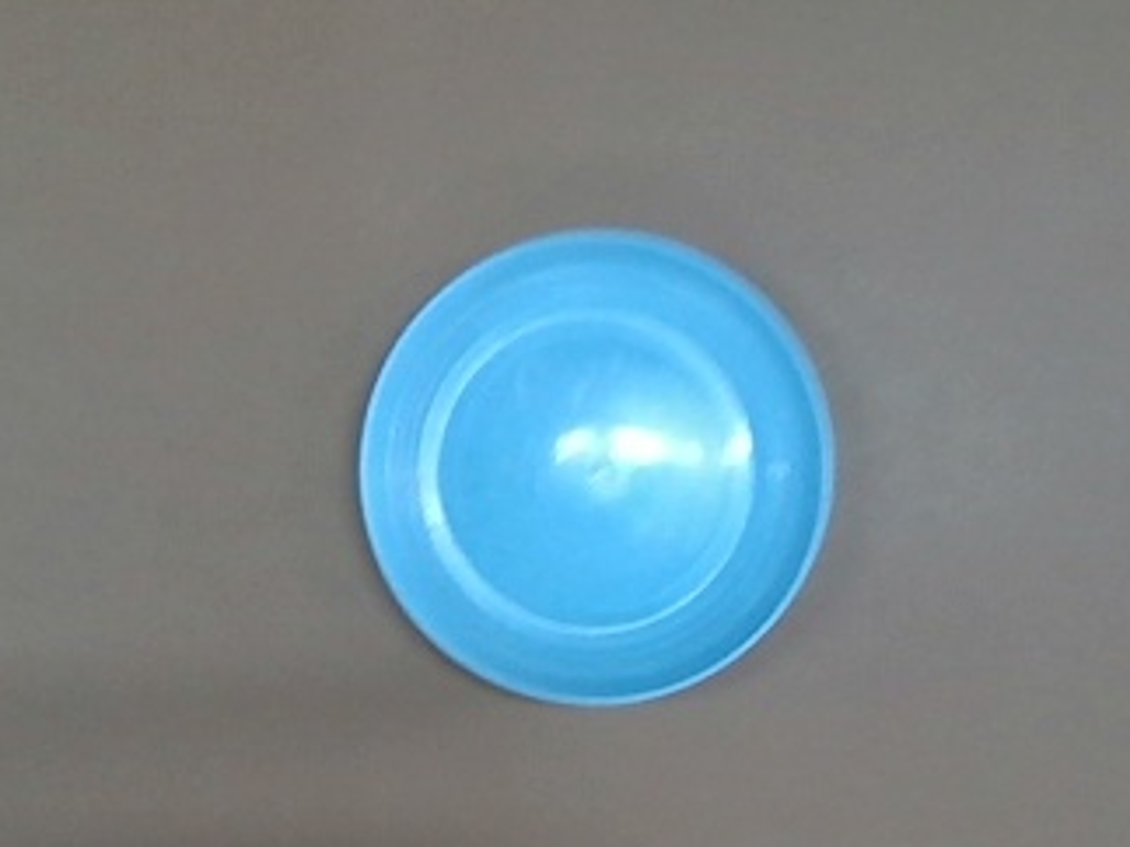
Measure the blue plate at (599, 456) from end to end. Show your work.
Physical size: about 19.8 cm
Endpoints: (596, 232), (596, 701)
Size in the image = 701 - 232 = 469 px
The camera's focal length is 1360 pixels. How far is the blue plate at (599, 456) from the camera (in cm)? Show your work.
Distance from the camera = focal length * physical size / size in the image = 1360 * 19.8 / 469 = 57.4 cm
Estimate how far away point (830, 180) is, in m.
0.583
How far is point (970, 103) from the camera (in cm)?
58.0
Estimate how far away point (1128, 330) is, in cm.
58.5
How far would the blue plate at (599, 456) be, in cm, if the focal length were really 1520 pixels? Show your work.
Distance from the camera = focal length * physical size / size in the image = 1520 * 19.8 / 469 = 64.2 cm
